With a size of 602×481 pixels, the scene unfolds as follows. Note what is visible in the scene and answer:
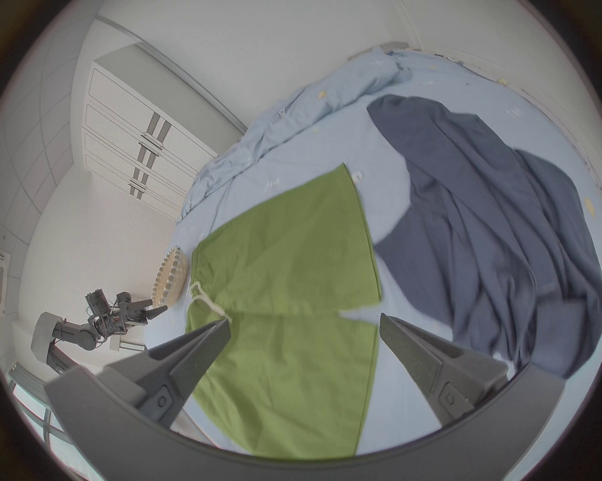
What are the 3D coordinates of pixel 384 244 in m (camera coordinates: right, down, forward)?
(0.106, 0.005, 0.191)

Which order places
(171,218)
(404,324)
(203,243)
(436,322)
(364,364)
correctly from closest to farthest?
(404,324) < (436,322) < (364,364) < (203,243) < (171,218)

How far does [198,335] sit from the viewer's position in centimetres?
6.4

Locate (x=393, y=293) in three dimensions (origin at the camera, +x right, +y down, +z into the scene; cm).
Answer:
(10.6, 5.9, 16.4)

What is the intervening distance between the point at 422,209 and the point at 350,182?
0.13 metres

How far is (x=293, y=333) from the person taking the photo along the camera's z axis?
0.21 m

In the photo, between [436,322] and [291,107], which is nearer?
[436,322]

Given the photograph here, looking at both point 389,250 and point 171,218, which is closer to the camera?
point 389,250

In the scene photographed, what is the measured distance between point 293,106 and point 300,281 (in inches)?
24.65

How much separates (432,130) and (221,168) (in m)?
0.82

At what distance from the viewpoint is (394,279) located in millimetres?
170

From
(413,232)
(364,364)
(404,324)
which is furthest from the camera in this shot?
(413,232)

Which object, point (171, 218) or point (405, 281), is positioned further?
point (171, 218)

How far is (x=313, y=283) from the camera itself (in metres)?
0.21

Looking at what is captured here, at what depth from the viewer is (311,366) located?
174 millimetres

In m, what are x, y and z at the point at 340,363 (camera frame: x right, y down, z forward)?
(0.048, 0.143, 0.158)

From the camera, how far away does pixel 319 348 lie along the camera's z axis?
0.18 metres

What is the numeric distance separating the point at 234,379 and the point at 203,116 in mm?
1717

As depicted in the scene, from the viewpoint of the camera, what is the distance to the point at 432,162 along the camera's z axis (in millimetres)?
178

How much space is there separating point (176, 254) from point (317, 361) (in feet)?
1.88

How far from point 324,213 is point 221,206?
0.50 m

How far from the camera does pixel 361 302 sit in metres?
0.17

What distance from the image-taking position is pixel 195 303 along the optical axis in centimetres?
34.9
